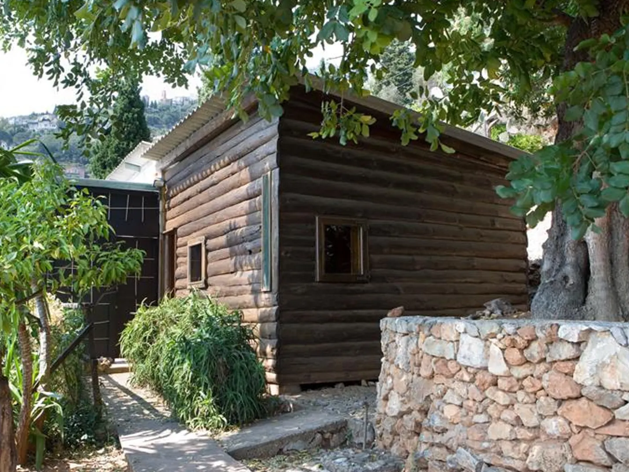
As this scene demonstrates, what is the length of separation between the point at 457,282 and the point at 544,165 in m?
5.89

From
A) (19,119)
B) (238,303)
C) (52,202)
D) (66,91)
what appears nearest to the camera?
(52,202)

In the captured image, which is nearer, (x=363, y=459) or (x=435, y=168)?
(x=363, y=459)

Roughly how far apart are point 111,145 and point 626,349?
21802mm

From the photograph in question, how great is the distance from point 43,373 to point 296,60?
11.1 feet

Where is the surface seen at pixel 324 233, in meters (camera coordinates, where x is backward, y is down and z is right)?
(-7.29, -0.03, 0.13)

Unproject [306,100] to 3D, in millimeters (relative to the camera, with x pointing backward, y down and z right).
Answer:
(-7153, -1700, -97)

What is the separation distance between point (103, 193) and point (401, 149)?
6.25 m

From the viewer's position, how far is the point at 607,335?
3.33 meters

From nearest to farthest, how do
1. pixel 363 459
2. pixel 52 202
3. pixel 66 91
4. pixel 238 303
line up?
pixel 52 202 → pixel 363 459 → pixel 66 91 → pixel 238 303

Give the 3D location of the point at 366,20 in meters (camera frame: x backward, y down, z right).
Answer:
(-3.33, -1.25, 0.30)

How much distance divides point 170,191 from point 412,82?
69.4 feet

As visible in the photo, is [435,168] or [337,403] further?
[435,168]

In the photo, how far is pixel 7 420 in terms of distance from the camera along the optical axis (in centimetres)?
419

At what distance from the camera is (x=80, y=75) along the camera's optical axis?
5602mm

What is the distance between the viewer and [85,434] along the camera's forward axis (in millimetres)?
5716

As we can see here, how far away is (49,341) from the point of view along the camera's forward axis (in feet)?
16.0

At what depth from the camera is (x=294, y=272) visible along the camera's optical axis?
7.00 meters

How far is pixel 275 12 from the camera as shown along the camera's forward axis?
3211 millimetres

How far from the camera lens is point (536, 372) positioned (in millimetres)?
3701

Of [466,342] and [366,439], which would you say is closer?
[466,342]

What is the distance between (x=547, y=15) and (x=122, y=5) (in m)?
3.99

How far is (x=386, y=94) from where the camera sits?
29898 millimetres
